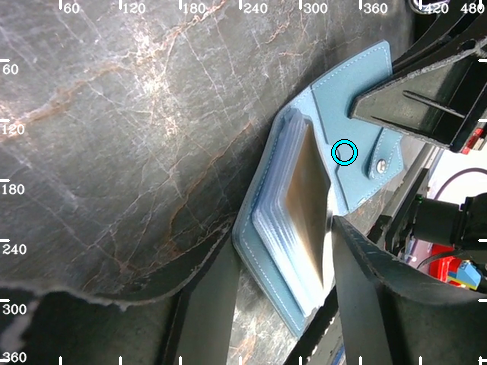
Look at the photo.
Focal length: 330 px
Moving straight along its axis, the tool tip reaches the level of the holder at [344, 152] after 0.070 m.
